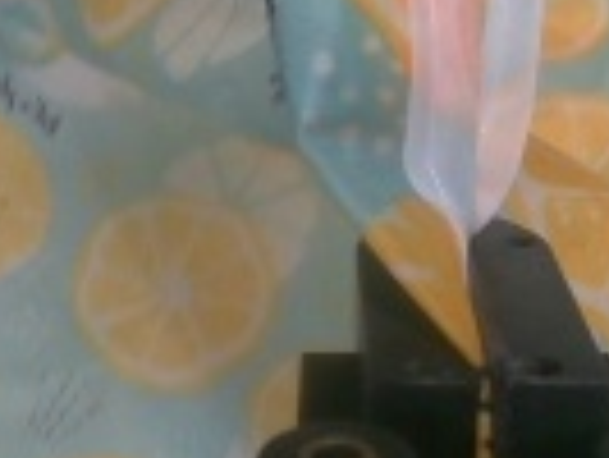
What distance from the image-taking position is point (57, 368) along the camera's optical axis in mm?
237

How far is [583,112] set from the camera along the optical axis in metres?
0.251

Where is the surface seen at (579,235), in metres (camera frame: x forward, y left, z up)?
(0.225, -0.063, -0.002)

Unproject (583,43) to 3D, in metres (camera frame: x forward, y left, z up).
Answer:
(0.261, -0.075, 0.049)

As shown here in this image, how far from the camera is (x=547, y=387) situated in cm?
7.7

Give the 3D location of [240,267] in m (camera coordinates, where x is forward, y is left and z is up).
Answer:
(0.245, 0.015, -0.010)

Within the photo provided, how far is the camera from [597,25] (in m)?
0.263

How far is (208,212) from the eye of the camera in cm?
24.9

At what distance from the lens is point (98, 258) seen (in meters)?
0.244

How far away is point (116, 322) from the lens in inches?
9.47

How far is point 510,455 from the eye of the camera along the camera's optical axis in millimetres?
77

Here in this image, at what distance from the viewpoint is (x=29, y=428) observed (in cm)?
23.3
